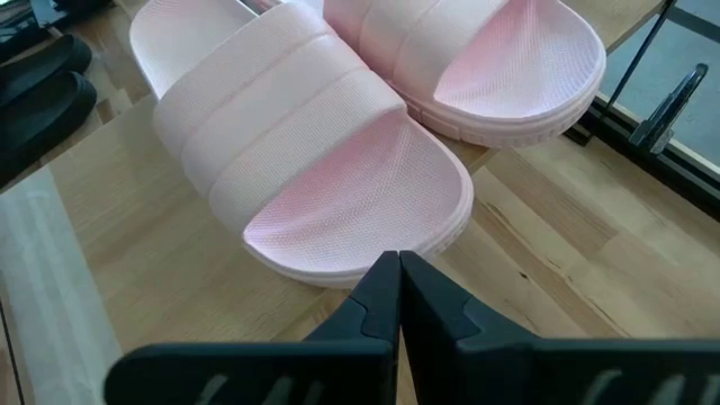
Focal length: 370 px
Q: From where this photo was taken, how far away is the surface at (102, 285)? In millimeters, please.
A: 192 millimeters
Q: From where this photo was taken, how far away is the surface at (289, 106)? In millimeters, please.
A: 150 millimeters
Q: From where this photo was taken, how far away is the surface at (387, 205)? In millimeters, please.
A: 155 millimeters
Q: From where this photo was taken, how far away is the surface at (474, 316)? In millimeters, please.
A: 66 millimeters
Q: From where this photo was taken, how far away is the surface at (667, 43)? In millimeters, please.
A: 356 millimeters
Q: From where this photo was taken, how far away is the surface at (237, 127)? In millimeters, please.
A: 150 millimeters
